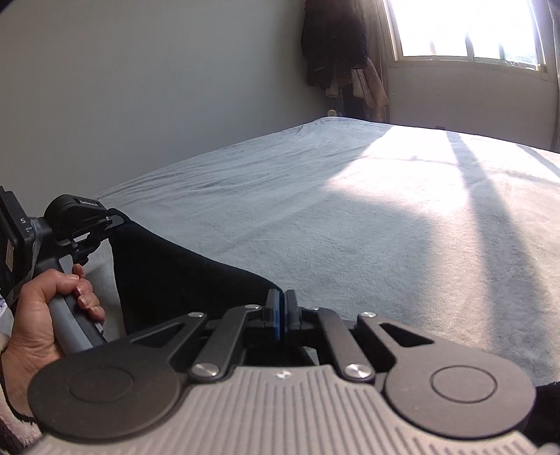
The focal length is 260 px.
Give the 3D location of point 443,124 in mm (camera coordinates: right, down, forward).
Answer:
(1278, -850, 1635)

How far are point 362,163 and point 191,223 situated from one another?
38.8 cm

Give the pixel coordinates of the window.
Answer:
(465, 27)

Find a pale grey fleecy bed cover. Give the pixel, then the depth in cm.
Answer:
(315, 217), 34.8 cm

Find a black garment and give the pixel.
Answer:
(174, 276)

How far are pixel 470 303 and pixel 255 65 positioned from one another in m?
1.936

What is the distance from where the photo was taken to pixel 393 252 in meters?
0.253

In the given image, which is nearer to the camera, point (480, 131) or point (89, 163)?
point (89, 163)

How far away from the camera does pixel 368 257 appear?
0.825ft

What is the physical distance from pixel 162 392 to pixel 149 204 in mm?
573

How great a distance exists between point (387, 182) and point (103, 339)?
46.3 cm

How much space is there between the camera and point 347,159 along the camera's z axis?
0.608 m

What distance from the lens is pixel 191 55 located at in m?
1.281

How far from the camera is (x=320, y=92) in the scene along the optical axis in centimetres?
207.3

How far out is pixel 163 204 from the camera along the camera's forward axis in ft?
1.674

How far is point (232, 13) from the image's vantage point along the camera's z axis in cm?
131.7

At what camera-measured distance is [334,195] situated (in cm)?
40.6

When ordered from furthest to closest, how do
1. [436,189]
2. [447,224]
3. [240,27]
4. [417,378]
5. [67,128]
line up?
[240,27] → [67,128] → [436,189] → [447,224] → [417,378]

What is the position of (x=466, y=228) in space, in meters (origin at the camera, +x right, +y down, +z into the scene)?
(0.228, -0.006, 0.265)

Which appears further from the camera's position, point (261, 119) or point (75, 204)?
point (261, 119)
